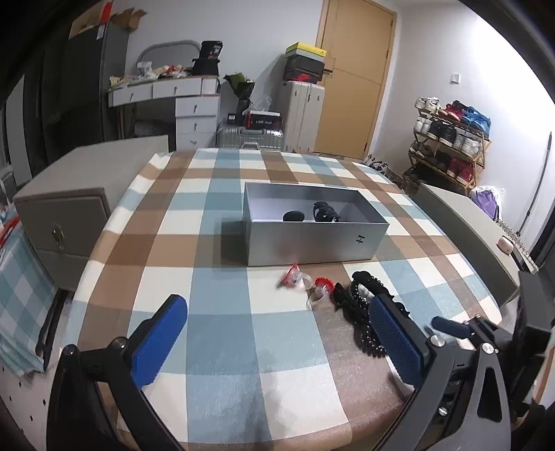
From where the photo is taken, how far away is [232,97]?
163.7 centimetres

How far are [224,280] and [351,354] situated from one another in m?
0.156

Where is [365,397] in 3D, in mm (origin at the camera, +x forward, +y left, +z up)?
(140, -78, -145)

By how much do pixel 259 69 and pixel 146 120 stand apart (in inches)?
45.04

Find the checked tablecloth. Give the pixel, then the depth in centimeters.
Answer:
(221,322), 18.8 centimeters

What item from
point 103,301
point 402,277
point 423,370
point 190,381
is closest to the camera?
point 423,370

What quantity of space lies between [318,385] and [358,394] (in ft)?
0.133

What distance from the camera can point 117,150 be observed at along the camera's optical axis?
1.363 feet

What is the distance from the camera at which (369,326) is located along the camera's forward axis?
0.194 m

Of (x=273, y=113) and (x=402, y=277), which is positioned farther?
(x=273, y=113)

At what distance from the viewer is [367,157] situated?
7.056 ft

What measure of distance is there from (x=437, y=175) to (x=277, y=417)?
1849mm

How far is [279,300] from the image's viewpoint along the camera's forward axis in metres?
0.219

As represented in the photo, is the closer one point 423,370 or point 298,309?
point 423,370

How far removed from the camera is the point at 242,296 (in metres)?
0.217

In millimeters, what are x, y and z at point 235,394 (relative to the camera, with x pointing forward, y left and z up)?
(136, 35, -127)

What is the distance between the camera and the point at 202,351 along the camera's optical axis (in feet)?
0.530

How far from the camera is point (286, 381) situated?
15.2 centimetres
